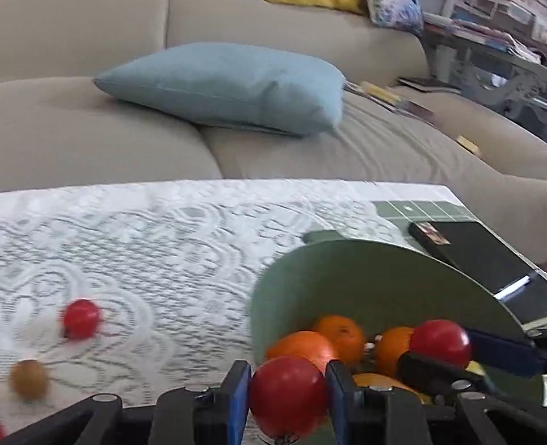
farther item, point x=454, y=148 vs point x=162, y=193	point x=454, y=148
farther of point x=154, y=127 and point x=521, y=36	point x=521, y=36
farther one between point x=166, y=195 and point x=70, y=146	point x=70, y=146
